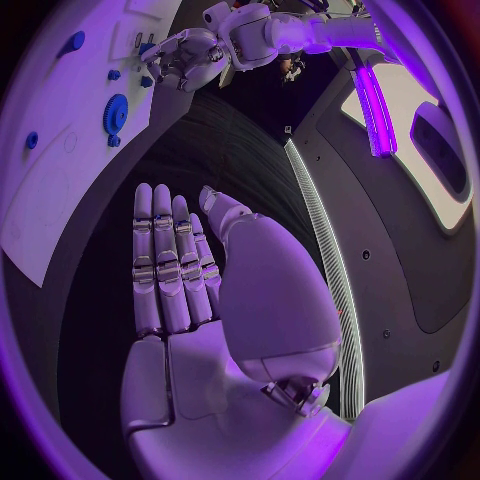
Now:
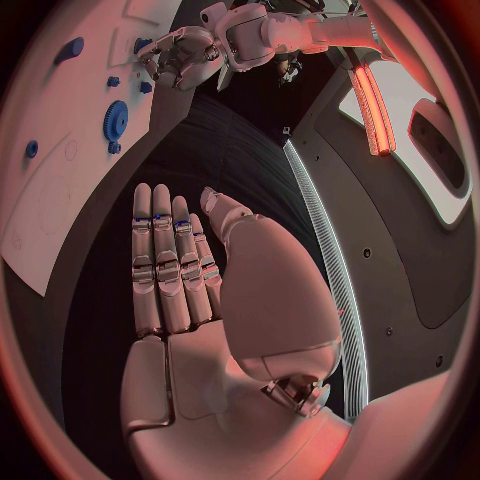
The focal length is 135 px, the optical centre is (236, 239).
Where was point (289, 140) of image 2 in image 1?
[290, 139]
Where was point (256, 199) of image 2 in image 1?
[257, 197]
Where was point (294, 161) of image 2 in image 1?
[295, 160]
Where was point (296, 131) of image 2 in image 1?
[298, 130]
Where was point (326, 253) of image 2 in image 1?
[325, 253]
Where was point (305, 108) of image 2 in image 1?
[307, 108]
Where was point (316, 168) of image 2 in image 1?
[317, 168]
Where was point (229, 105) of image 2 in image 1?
[231, 102]
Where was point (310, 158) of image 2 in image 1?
[311, 158]
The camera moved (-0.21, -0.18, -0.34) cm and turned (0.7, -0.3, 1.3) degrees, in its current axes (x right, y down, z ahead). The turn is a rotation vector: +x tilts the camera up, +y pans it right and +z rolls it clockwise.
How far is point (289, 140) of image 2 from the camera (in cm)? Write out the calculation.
Match in image 1: (290, 139)
Lens distortion: too large to triangulate
Estimated depth ~ 249.1 cm
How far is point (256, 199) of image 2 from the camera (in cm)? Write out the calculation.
Match in image 1: (257, 197)
Lens distortion: too large to triangulate
Estimated depth ~ 100.6 cm
